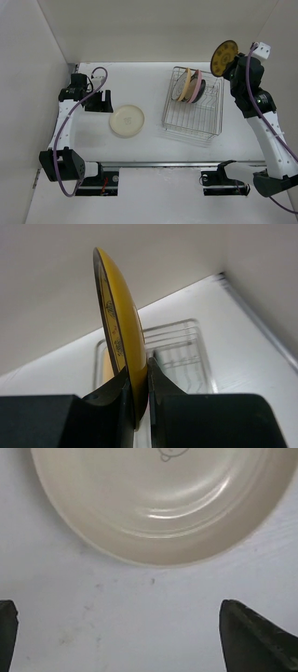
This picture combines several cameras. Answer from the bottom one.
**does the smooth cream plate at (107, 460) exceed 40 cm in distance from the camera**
Nope

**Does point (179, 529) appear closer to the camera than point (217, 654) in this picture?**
Yep

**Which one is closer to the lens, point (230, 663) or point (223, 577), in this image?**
Point (230, 663)

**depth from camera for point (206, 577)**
35.6 cm

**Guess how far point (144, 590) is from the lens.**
34.3 cm

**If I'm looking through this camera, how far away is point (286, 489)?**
31.9 cm

